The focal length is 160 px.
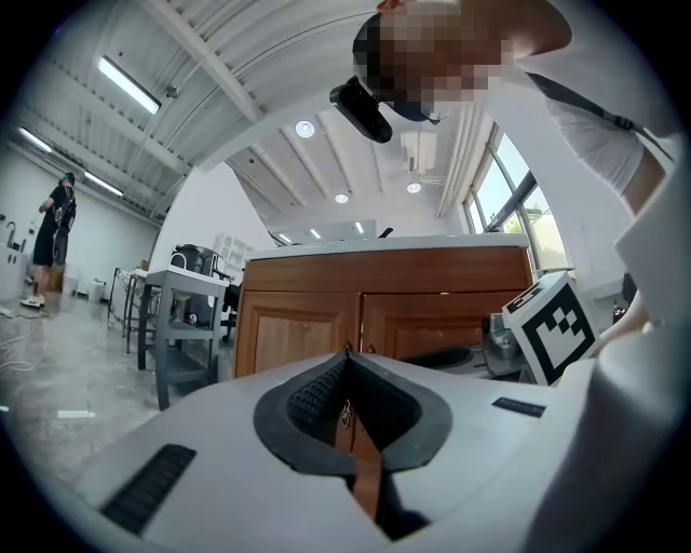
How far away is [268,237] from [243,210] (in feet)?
4.137

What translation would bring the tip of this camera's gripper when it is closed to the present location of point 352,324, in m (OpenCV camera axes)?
(0.003, 0.028, 0.146)

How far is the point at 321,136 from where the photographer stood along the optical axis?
16.062 feet

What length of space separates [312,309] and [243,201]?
497.7 cm

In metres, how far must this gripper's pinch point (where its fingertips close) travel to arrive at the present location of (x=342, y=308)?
0.159

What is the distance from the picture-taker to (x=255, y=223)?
14.258ft

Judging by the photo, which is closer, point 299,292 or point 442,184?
point 299,292

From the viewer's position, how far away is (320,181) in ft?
23.305

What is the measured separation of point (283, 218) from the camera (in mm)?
8862

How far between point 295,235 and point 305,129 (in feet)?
20.381

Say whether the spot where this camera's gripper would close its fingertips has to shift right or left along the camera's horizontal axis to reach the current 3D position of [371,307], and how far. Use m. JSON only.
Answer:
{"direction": "right", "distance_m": 0.034}

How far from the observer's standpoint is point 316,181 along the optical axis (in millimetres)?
7076

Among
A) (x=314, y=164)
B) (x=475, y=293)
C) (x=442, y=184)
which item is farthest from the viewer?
(x=314, y=164)

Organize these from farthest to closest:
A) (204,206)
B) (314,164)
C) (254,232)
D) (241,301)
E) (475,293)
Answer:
(314,164) > (254,232) > (204,206) > (241,301) > (475,293)

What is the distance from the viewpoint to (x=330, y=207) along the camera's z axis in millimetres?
8139

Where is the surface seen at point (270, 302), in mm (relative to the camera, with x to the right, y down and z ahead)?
(-157, 60, 318)

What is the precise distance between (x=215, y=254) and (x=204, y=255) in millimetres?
213

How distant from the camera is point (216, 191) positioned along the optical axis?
2913mm

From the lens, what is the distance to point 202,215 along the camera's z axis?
2.629 meters

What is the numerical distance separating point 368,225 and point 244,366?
8090 mm

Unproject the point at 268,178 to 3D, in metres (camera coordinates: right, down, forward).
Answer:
(-3.710, -4.605, 6.718)

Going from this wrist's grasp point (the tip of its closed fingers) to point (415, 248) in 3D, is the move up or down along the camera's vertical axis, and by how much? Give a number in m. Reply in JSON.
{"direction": "up", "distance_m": 0.096}

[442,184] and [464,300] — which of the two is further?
[442,184]

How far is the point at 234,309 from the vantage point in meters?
1.533

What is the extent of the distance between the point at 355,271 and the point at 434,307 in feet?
0.460

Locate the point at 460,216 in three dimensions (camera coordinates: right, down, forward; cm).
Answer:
(430.5, -217.2, 515.9)

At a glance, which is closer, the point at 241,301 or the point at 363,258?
the point at 363,258
